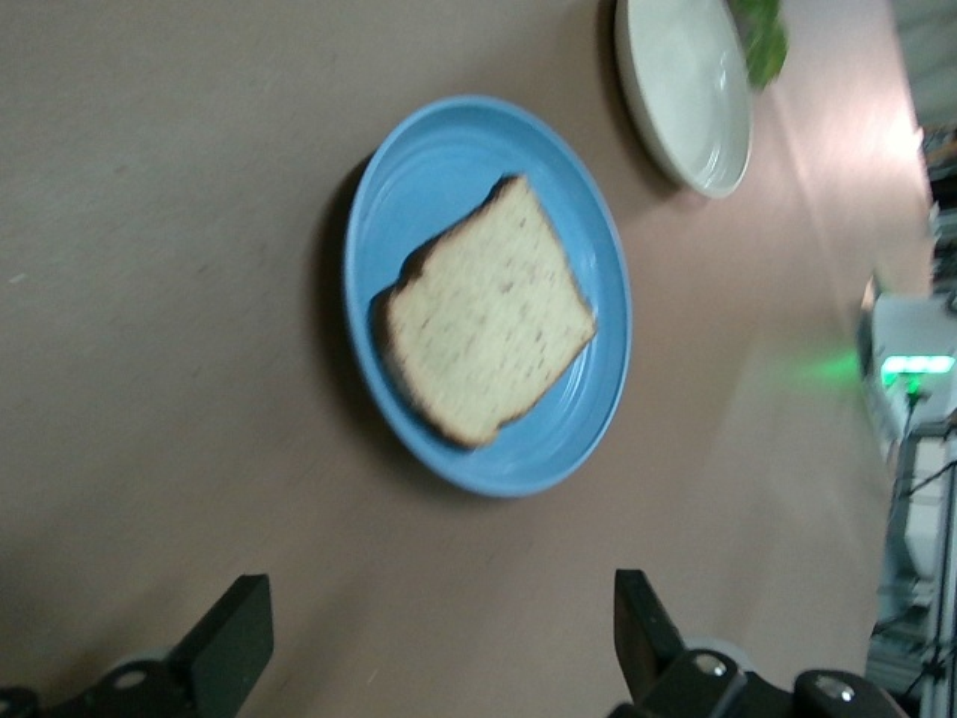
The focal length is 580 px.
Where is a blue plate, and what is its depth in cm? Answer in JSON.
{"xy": [440, 163], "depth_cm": 29.3}
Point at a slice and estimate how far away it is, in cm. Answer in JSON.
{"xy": [483, 320], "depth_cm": 28.9}
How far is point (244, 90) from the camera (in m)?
0.233
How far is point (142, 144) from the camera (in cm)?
20.6
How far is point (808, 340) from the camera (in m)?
0.679
